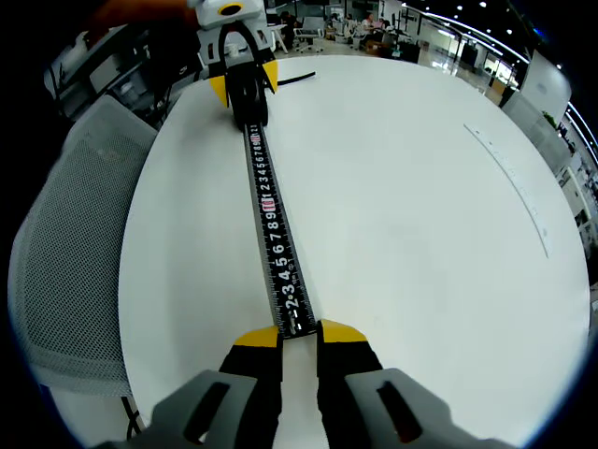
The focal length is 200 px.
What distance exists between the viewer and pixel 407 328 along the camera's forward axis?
119mm

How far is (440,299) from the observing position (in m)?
0.126

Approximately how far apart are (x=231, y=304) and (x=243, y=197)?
9.8cm

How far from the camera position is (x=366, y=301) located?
13.2cm

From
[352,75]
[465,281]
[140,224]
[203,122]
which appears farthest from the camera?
[352,75]

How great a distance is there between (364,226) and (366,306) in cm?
6.5

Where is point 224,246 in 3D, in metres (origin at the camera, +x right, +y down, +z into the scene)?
(-0.066, 0.013, 0.158)

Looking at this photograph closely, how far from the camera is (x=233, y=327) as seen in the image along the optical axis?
0.418 ft

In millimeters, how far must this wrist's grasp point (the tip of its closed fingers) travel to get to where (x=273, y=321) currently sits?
25

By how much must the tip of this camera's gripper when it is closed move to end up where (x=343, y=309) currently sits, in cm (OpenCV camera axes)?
(2.5, -0.6, 0.6)

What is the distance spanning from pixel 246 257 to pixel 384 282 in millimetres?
110

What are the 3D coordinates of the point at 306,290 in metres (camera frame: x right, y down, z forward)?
(0.003, 0.043, 0.139)

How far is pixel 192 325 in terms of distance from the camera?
0.127 metres

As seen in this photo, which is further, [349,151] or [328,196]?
[349,151]

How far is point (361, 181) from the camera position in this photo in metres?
0.182

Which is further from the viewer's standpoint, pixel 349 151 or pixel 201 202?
pixel 349 151

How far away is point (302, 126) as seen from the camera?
0.229 meters

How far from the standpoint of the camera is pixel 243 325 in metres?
0.128

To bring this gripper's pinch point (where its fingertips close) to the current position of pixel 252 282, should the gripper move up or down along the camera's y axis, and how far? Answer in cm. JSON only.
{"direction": "up", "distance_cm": 2.3}

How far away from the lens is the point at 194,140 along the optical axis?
23.7 cm

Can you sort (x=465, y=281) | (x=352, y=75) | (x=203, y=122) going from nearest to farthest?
(x=465, y=281)
(x=203, y=122)
(x=352, y=75)

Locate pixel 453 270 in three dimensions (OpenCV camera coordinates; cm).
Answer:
(13.4, 3.5, 13.5)

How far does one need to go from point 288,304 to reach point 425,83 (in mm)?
623

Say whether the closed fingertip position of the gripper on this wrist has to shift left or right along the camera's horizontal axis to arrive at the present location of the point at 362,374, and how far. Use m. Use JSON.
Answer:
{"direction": "right", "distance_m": 0.018}

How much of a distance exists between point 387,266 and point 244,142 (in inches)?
8.22

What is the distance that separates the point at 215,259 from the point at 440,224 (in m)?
0.208

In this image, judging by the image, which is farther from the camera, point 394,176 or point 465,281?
point 394,176
